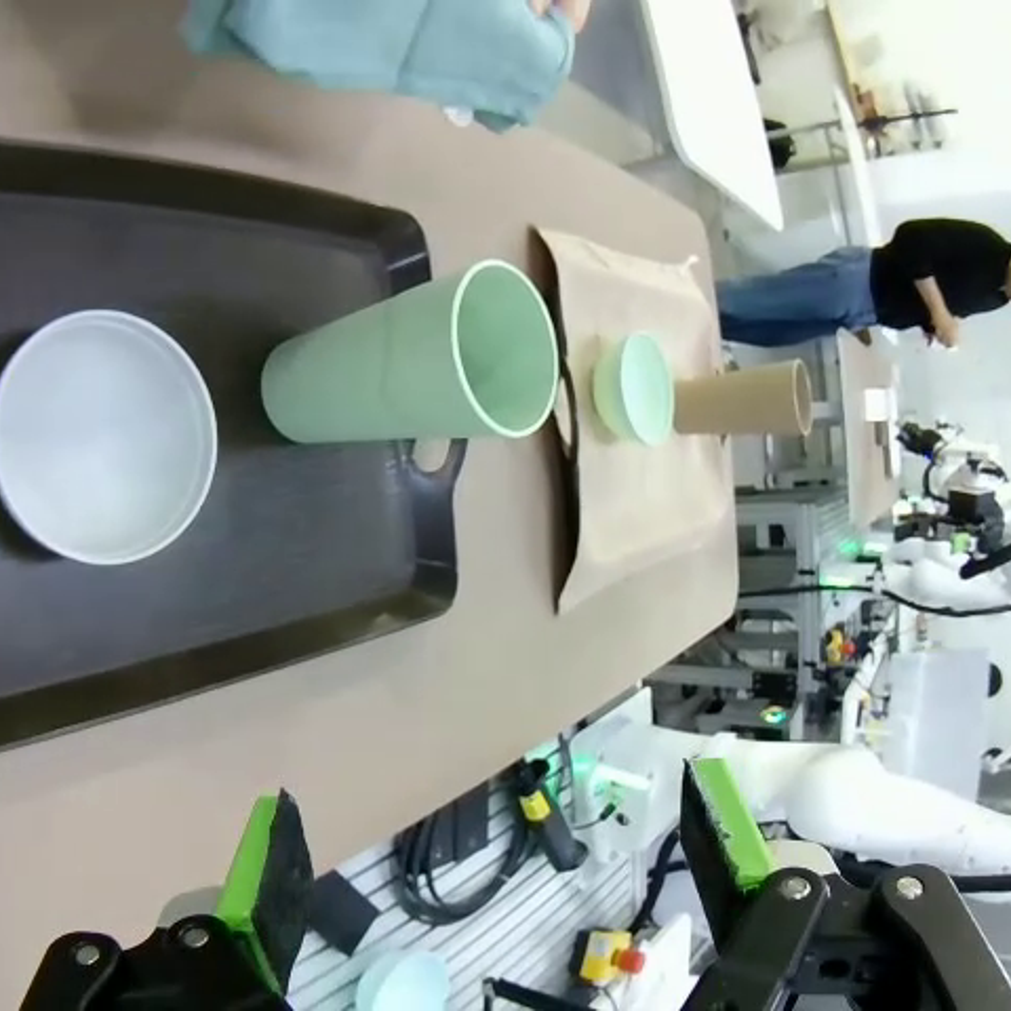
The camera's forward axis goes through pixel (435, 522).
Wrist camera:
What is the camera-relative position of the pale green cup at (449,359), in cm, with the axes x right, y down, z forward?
[0.5, -7.3, 34.0]

